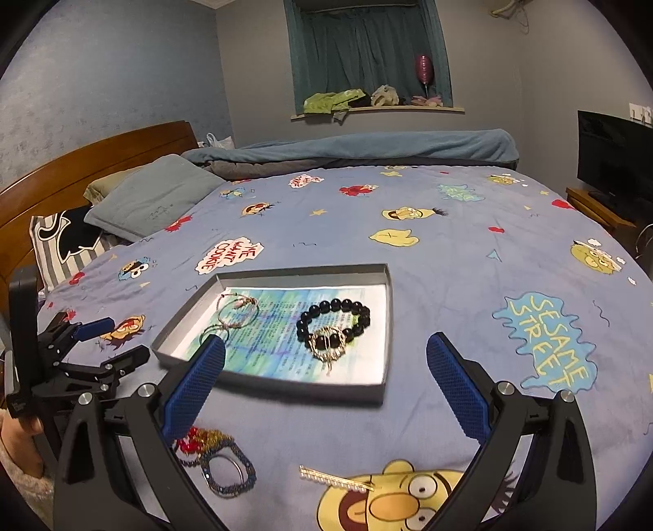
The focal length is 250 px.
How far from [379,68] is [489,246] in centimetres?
277.7

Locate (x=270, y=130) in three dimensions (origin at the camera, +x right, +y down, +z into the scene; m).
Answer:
(-0.517, -1.361, 2.175)

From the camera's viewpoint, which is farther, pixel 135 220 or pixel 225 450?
pixel 135 220

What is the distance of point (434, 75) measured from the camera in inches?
73.09

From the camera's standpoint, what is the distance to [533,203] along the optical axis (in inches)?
20.47

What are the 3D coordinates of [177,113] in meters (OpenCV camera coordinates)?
(-1.130, -1.199, 1.427)

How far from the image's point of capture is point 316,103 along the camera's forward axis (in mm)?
1938

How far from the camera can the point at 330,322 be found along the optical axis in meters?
0.311

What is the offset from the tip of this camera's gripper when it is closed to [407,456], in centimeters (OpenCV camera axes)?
(6.6, 11.2, 2.0)

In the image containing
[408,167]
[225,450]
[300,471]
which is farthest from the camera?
[408,167]

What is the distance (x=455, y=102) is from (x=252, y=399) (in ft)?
8.205

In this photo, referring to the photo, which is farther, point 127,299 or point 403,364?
point 127,299

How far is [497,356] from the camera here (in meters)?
0.208

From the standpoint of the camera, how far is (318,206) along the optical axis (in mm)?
718

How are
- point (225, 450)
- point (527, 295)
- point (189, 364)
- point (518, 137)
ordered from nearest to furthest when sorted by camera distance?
point (189, 364) → point (225, 450) → point (527, 295) → point (518, 137)

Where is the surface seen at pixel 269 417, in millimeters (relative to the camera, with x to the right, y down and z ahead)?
(-51, 143, 207)

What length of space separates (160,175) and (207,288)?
3.210ft

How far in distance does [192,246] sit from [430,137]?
44.03 inches

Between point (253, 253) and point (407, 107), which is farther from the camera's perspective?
point (407, 107)

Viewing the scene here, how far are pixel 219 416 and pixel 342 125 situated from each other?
236.9cm

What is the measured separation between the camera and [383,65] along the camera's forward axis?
2047mm

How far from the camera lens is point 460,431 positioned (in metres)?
0.150

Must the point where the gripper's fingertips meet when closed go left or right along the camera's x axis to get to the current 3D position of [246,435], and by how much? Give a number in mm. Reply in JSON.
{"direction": "left", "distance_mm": 74}

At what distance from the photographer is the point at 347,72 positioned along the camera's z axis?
2.147 metres

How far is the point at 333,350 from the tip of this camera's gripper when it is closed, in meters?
0.150

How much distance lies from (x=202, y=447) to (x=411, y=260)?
393 mm

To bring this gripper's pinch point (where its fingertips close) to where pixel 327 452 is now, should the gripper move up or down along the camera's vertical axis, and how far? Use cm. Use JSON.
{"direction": "down", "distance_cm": 11.8}
